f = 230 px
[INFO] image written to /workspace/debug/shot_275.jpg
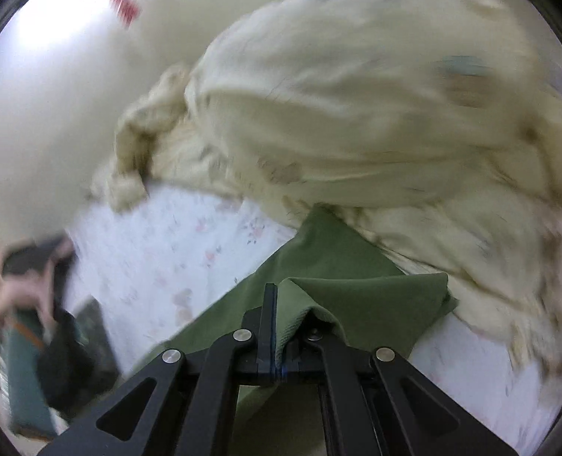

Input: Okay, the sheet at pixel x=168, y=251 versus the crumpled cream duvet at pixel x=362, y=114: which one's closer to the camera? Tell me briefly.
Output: Going with the crumpled cream duvet.
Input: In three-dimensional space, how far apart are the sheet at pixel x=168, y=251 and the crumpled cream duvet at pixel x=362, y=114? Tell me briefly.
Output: I get 0.434 metres.
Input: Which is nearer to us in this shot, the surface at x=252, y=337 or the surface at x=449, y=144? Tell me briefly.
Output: The surface at x=252, y=337 is closest.
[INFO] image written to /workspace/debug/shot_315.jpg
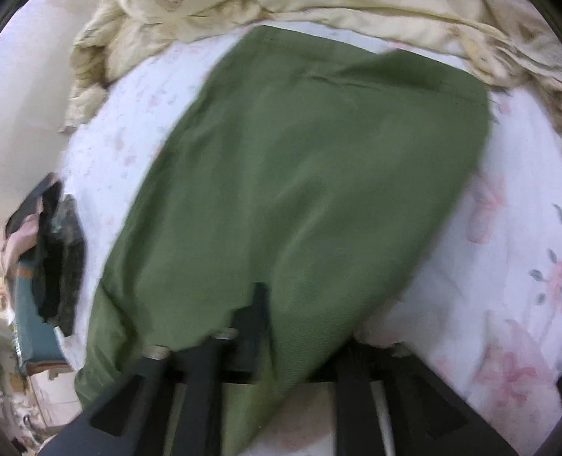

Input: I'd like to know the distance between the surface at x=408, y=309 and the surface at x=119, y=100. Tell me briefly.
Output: It comes to 0.676 metres.
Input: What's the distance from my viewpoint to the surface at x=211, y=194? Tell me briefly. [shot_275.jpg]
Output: Looks like 0.506 metres.
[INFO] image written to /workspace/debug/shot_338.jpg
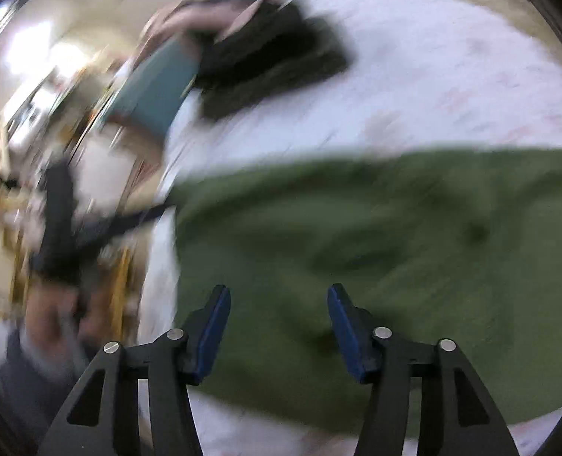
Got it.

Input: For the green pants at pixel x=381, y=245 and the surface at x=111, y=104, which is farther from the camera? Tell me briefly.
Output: The surface at x=111, y=104 is deeper.
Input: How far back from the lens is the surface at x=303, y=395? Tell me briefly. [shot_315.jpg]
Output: It's 0.123 metres away.
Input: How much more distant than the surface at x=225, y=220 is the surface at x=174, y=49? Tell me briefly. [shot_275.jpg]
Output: 0.512 metres farther.
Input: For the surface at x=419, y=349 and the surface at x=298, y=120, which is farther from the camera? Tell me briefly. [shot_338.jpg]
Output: The surface at x=298, y=120 is further.
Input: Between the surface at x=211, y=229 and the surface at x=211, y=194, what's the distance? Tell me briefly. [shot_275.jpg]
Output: That's roughly 0.112 metres.
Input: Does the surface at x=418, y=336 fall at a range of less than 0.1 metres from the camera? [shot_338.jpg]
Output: Nope
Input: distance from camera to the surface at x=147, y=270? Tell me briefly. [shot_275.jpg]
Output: Around 0.436 metres.
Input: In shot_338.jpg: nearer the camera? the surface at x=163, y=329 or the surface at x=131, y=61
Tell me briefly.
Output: That would be the surface at x=163, y=329.
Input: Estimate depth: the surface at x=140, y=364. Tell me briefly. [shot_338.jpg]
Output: It's roughly 0.059 metres from the lens.
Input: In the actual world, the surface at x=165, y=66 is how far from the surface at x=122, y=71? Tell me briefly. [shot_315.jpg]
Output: Around 0.389 metres.
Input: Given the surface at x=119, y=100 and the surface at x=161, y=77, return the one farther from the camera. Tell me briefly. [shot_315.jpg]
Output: Looks like the surface at x=119, y=100.
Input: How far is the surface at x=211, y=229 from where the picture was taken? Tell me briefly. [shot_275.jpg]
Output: The depth is 0.434 metres.
